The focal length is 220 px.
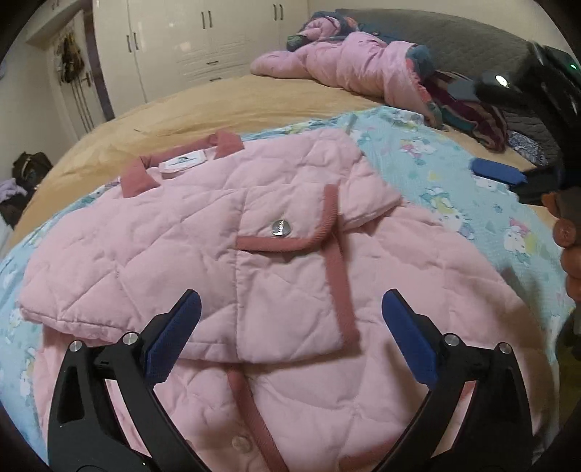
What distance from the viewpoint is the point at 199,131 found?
1.692 ft

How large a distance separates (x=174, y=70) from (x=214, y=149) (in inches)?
88.81

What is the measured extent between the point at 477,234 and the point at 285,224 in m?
0.281

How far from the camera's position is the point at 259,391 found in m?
0.124

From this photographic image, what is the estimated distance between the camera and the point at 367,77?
63.4cm

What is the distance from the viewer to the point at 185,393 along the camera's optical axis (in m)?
0.120

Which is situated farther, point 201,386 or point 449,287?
point 449,287

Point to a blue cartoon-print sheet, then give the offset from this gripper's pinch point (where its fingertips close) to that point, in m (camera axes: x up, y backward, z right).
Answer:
(454,188), offset (0.110, -0.180, 0.287)

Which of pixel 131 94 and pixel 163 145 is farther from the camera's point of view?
pixel 131 94

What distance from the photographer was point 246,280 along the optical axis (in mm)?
147

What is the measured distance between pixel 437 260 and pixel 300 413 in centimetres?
17.9

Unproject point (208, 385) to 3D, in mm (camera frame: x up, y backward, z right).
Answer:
(-112, -127, -59)

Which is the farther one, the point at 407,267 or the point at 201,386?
the point at 407,267

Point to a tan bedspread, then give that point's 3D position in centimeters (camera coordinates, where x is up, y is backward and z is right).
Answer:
(217,105), at (48.2, -72.4, -27.9)

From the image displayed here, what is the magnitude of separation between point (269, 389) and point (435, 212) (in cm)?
29.7

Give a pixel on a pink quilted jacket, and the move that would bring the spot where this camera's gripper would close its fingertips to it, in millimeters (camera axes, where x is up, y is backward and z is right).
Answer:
(181, 239), offset (28, -35, -88)

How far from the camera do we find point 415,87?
1.543ft

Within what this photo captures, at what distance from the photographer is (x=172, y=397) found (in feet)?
0.379

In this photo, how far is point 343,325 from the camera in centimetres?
12.5

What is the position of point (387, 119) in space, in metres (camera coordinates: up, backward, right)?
(0.304, -0.515, 0.267)
